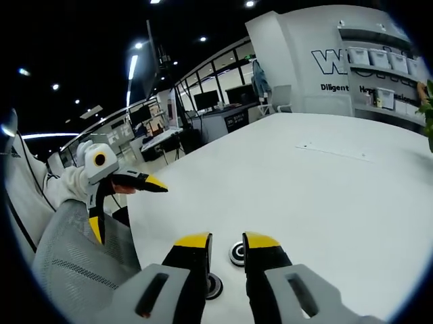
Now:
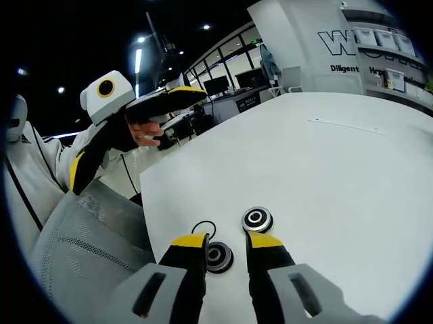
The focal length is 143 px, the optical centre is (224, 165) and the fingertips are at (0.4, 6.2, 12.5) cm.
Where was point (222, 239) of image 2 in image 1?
[213, 269]
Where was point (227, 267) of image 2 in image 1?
[217, 294]
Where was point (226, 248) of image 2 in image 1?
[216, 278]
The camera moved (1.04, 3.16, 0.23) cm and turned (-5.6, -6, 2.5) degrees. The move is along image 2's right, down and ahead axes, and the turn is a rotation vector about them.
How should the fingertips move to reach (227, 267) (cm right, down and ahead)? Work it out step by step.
Match in image 1: (217, 294)
Lens distortion: significant, but it mostly cancels in the depth
With the camera's turn undone = (217, 294) rotated by (5.6, 6, -2.5) degrees = (237, 271)
Disparity in x = 237 - 227 = 10 px
Pixels from centre = 237 - 224 = 13 px
Depth = (focal length × move right - pixels from centre × move ahead) / disparity = (143 × 1.04 - 13 × 0.23) / 10 = (148.72 - 2.99) / 10 = 145.73 / 10 = 14.6 cm
Right of the camera ≈ 0.4 cm
Down from the camera ≈ 12.7 cm
From the fingertips = (right, down, depth) - fingertips = (0.4, 12.7, 14.6) - (0.4, 6.2, 12.5) = (0.0, 6.5, 2.1) cm
Would closing now pinch that exact spot? no
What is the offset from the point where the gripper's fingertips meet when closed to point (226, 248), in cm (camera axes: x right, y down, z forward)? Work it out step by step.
Match in image 1: (216, 278)
Lens distortion: too large to triangulate
Estimated depth ≈ 15.7 cm
Right of the camera ≈ 0.3 cm
Down from the camera ≈ 10.3 cm
From the fingertips = (right, down, depth) - fingertips = (0.3, 10.3, 15.7) - (0.4, 6.2, 12.5) = (-0.1, 4.1, 3.2) cm
Would closing now pinch that exact spot? no
